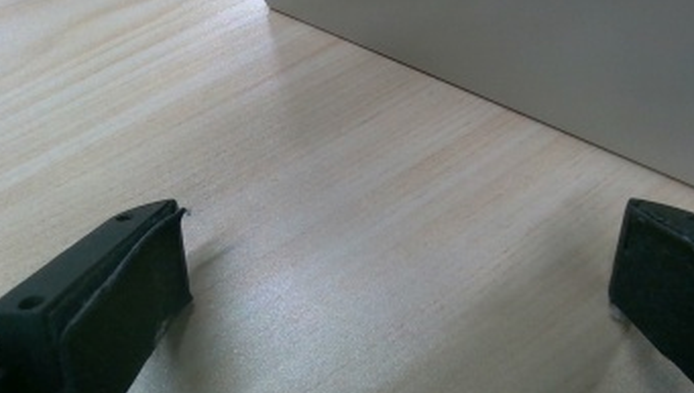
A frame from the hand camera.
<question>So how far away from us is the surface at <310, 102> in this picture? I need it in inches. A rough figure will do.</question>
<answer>About 5 in.</answer>
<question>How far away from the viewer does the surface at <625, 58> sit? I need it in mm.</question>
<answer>About 90 mm.</answer>
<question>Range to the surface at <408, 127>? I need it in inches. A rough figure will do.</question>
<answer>About 5 in.</answer>
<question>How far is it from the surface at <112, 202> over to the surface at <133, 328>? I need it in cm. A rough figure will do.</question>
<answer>About 5 cm.</answer>
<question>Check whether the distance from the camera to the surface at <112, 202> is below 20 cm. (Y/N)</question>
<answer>Y.</answer>
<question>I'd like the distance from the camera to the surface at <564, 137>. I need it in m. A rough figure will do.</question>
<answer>About 0.12 m.</answer>
